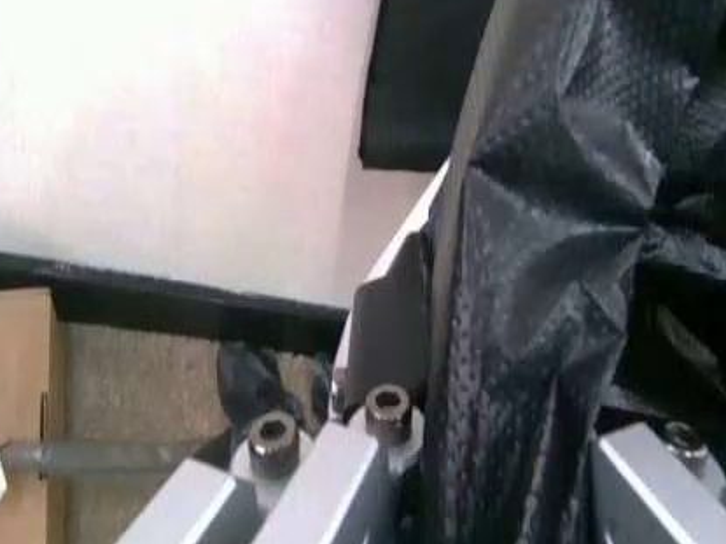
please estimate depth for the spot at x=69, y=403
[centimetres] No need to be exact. That's 46 cm.
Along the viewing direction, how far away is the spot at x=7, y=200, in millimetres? Close to 416 mm.
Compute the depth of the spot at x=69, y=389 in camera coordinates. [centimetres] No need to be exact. Roughly 47 cm.
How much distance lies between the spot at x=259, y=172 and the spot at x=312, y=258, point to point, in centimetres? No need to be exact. My estimate is 8 cm.
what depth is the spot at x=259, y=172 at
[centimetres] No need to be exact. Maybe 41 cm.
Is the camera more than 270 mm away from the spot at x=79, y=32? yep
